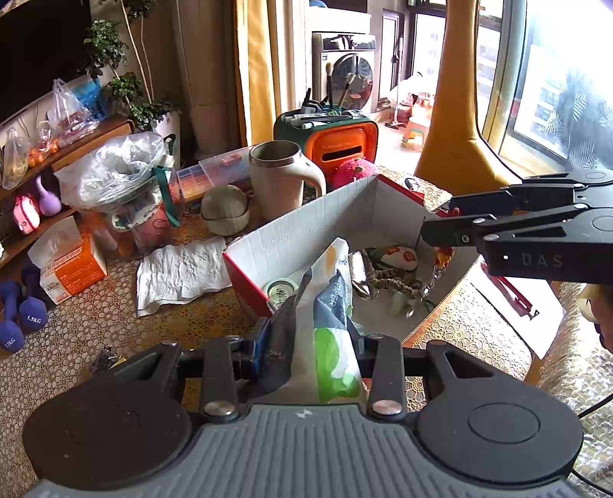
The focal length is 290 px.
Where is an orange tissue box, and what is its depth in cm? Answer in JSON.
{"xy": [65, 263], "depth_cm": 37.0}
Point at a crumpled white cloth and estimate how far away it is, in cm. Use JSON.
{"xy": [180, 268], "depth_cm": 44.8}
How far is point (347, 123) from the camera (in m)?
0.507
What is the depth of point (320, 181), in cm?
46.4
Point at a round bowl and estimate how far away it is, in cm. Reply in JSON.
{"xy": [225, 210], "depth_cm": 45.3}
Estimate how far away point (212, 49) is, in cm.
123.1
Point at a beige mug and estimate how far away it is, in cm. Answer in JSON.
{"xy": [279, 180], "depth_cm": 45.0}
